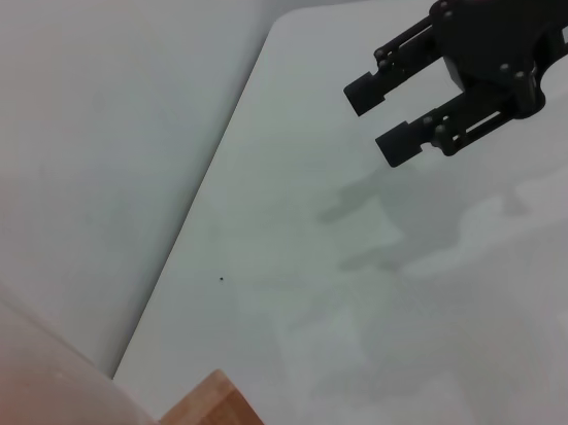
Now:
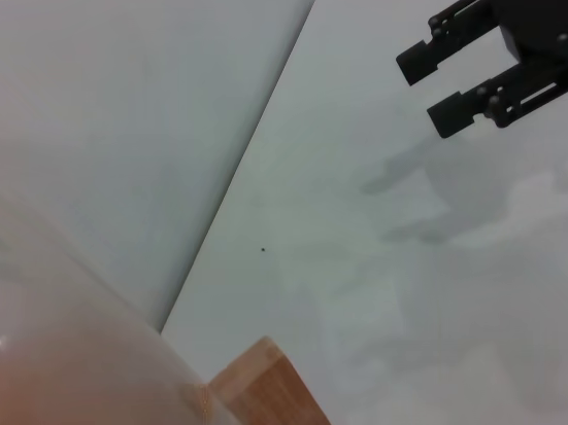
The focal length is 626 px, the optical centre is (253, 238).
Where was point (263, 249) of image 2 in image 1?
[221, 278]
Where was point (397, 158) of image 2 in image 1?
[351, 188]
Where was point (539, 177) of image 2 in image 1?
[489, 205]
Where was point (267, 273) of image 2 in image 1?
[224, 304]
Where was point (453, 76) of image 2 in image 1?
[404, 107]
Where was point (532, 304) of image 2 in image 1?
[484, 331]
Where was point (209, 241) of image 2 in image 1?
[166, 272]
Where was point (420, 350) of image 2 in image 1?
[376, 380]
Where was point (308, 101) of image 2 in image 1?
[265, 131]
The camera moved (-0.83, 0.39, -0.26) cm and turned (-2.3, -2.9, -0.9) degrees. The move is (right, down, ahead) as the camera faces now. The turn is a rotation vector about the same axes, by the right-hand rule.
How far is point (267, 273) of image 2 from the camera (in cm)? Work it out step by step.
Match in image 1: (224, 304)
Lens distortion: small
Corrected for the turn = (224, 304) rotated by (2.3, 2.9, 0.9) degrees = (255, 278)
Disparity in x = 255 - 267 = -12 px
Pixels from centre = 255 - 253 = 2 px
Depth = (focal length * move right - pixels from centre * move ahead) / disparity = (626 * (-0.83) - 2 * (-0.26)) / (-12) = (-519.58 - (-0.52)) / (-12) = -519.06 / (-12) = 43.3 cm
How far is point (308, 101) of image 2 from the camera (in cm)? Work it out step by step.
Match in image 1: (265, 131)
Lens distortion: small
Corrected for the turn = (265, 131) rotated by (2.3, 2.9, 0.9) degrees = (299, 105)
Disparity in x = 299 - 308 = -9 px, too small to triangulate
Depth ≈ 52.2 cm
